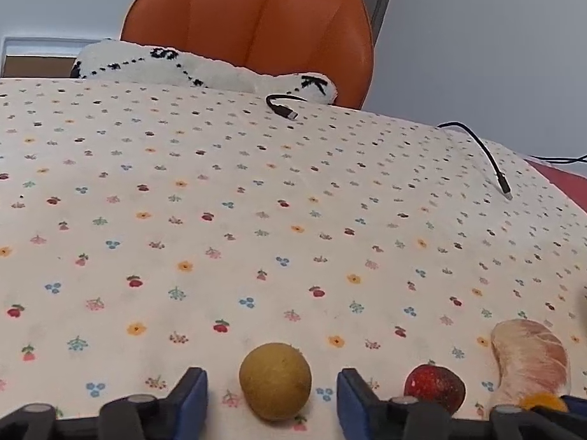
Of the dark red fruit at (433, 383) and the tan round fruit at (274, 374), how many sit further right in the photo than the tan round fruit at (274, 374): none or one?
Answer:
one
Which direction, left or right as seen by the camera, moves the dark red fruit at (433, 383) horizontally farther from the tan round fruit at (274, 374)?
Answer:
right
